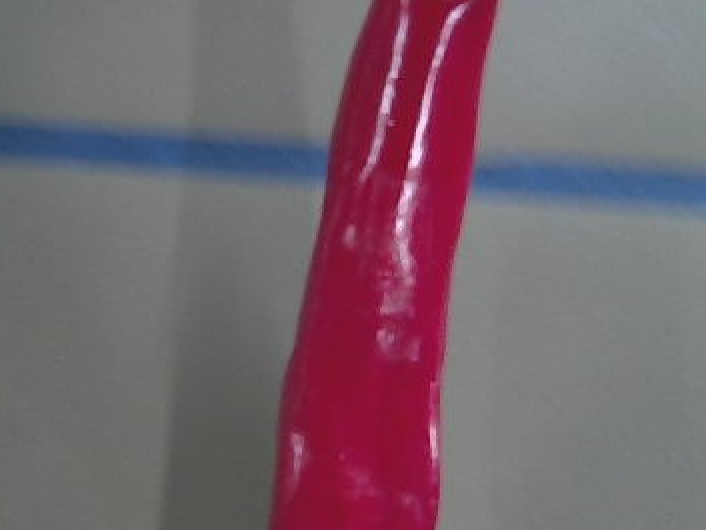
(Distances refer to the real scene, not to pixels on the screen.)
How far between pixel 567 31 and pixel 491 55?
0.77 inches

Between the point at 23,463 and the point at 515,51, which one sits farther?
the point at 515,51

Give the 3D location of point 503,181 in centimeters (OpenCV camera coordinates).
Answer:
(3.6, -2.0, 23.0)

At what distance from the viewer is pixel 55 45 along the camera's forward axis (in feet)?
0.750

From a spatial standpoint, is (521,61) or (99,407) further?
(521,61)

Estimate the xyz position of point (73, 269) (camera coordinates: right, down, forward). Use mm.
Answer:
(-67, 1, 220)

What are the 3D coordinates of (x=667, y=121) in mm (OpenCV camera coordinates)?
(75, -34, 236)

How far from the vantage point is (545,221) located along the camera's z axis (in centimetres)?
23.0

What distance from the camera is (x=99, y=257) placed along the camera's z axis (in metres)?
0.221

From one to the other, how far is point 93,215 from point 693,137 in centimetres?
14.6

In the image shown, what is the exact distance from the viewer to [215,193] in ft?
0.739

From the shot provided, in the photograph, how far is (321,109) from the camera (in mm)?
230

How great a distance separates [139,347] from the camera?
21.8 cm

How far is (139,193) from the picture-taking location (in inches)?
8.82

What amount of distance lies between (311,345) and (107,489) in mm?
77

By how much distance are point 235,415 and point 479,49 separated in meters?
0.097

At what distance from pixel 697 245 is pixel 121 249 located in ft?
0.451

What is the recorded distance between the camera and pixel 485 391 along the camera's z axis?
22.2 cm

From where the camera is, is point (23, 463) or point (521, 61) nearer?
point (23, 463)

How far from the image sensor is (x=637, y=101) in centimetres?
23.6
